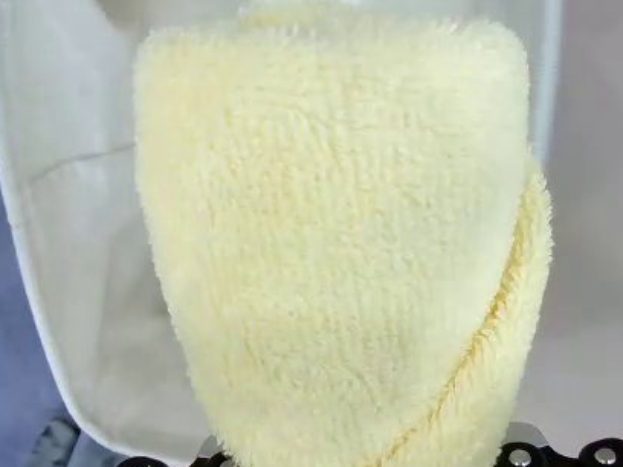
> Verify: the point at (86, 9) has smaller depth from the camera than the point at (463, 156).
No
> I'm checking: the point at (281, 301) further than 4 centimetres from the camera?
Yes
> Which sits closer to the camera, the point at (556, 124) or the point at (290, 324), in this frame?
The point at (290, 324) is nearer the lens.
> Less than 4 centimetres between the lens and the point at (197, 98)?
No
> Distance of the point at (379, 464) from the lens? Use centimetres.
The point at (379, 464) sits about 9.0 centimetres away.
